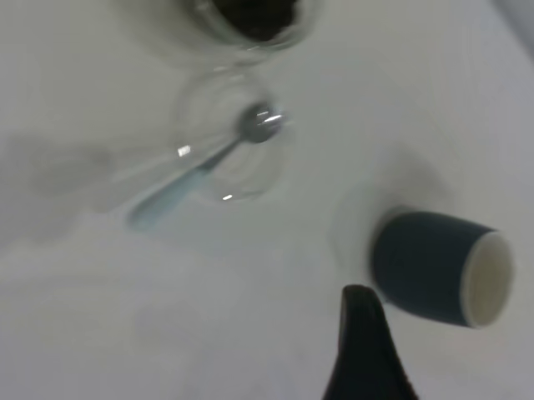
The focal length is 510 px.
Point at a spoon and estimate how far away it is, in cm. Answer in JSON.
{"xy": [262, 120], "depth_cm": 36.5}
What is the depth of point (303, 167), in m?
0.395
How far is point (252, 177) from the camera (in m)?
0.366
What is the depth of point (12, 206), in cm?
27.6
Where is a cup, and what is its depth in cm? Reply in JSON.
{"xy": [444, 267], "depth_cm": 40.3}
